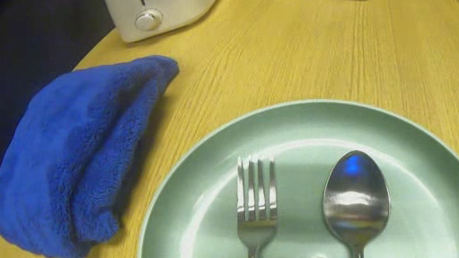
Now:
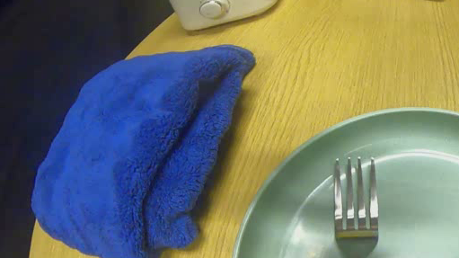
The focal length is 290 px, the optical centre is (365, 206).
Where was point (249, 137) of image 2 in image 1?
[166, 139]
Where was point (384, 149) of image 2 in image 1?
[283, 140]
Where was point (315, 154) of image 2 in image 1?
[217, 148]
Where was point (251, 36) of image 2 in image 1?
[181, 45]
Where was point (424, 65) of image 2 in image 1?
[332, 61]
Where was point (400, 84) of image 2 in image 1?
[305, 81]
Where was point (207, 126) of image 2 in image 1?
[126, 129]
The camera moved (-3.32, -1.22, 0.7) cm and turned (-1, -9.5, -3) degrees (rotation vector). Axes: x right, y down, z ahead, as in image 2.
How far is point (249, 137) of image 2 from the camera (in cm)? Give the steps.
Match in image 1: (166, 139)
Lens distortion: too large to triangulate
Depth ≈ 18.0 cm
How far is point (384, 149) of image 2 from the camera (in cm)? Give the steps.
Match in image 1: (283, 140)
Lens distortion: too large to triangulate
Depth ≈ 16.3 cm
